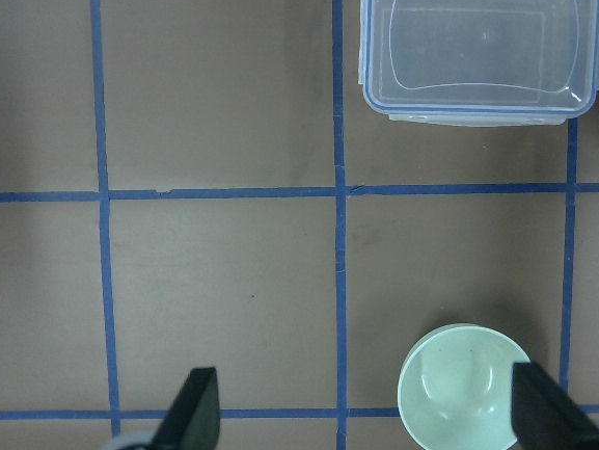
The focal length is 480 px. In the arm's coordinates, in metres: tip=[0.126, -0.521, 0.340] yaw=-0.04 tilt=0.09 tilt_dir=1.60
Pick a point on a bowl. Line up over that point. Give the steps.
Bowl: at (454, 384)
Where the gripper would land: (341, 248)
Gap right in the image ~ 0.115 m
Gap up in the image ~ -0.145 m
Image right, in the arm's axes = (cos(yaw), sin(yaw)) = (cos(-0.04), sin(-0.04)) = (0.999, -0.040)
Image up, in the arm's axes = (-sin(yaw), cos(yaw)) = (0.040, 0.999)
Move = gap right * image right + gap up * image up = 0.115 * (0.999, -0.040) + (-0.145) * (0.040, 0.999) = (0.109, -0.149) m
Goal = tip + move = (0.126, -0.521) + (0.109, -0.149) = (0.235, -0.670) m
Distance to move = sqrt(0.109**2 + (-0.149)**2) = 0.185 m
Lined up before the move (within 0.02 m)? 0.185 >= 0.02, so no
